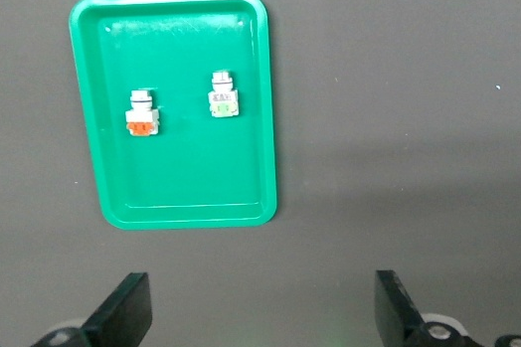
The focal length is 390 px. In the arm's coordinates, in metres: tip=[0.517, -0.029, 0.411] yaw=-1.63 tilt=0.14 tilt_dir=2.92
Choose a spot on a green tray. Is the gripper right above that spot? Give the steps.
Green tray: pixel (204, 172)
Spot straight below the gripper: (287, 130)
Offset right in the image: about -0.128 m
Offset up in the image: about -0.063 m
Image right, in the arm's axes = (cos(yaw), sin(yaw)) = (cos(-1.63), sin(-1.63)) = (-0.059, -0.998)
Image up, in the arm's axes = (-sin(yaw), cos(yaw)) = (0.998, -0.059)
Move = offset right * image right + offset up * image up = -0.128 * (-0.059, -0.998) + (-0.063) * (0.998, -0.059) = (-0.055, 0.131) m
Target = tip + move = (0.517, -0.029) + (-0.055, 0.131) = (0.462, 0.102) m
Distance to move = sqrt((-0.055)^2 + 0.131^2) = 0.142 m
Lined up (within 0.02 m)? 0.142 >= 0.02, so no
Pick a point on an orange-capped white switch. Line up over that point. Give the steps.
Orange-capped white switch: pixel (142, 117)
Spot straight below the gripper: (287, 130)
Offset right in the image: about -0.202 m
Offset up in the image: about 0.027 m
Image right, in the arm's axes = (cos(yaw), sin(yaw)) = (cos(-1.63), sin(-1.63)) = (-0.059, -0.998)
Image up, in the arm's axes = (-sin(yaw), cos(yaw)) = (0.998, -0.059)
Move = offset right * image right + offset up * image up = -0.202 * (-0.059, -0.998) + 0.027 * (0.998, -0.059) = (0.039, 0.200) m
Target = tip + move = (0.517, -0.029) + (0.039, 0.200) = (0.556, 0.171) m
Distance to move = sqrt(0.039^2 + 0.200^2) = 0.204 m
Already lined up (within 0.02 m)? 0.204 >= 0.02, so no
